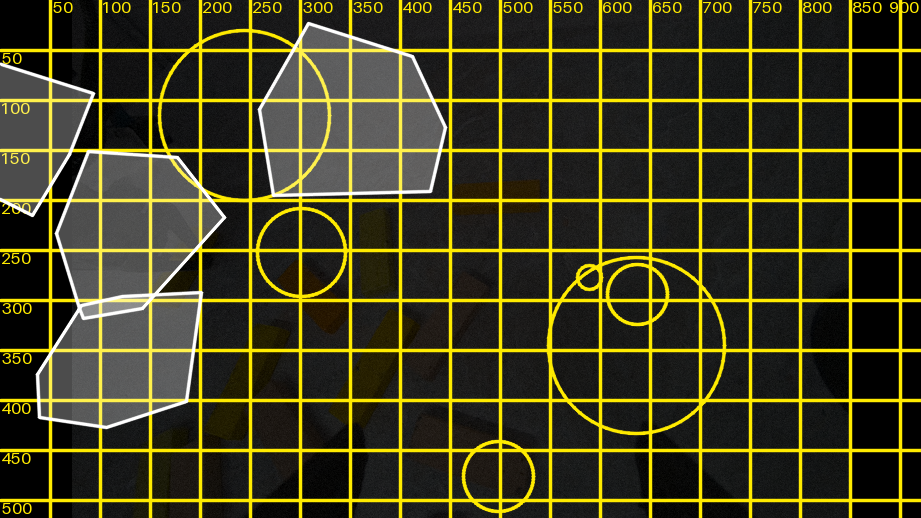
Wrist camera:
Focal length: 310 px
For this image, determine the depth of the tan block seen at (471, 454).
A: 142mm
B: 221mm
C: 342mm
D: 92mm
B

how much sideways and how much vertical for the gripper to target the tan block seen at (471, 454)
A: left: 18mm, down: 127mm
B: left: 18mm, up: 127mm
A

